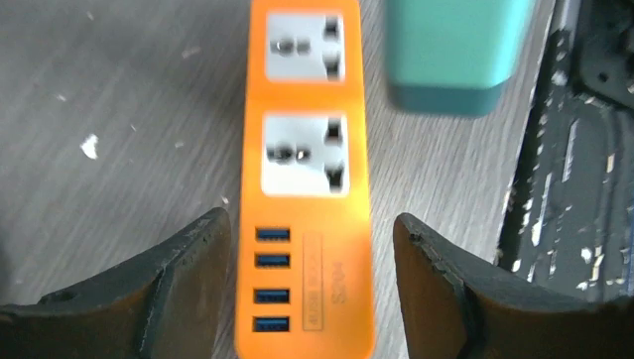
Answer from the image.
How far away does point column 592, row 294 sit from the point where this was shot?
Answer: About 21.2 centimetres
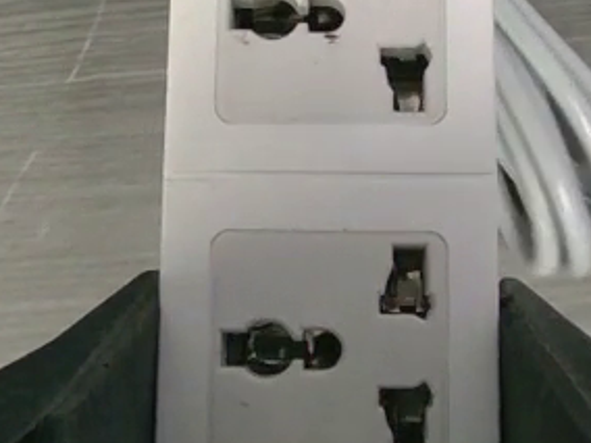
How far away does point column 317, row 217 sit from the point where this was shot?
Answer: About 13.3 centimetres
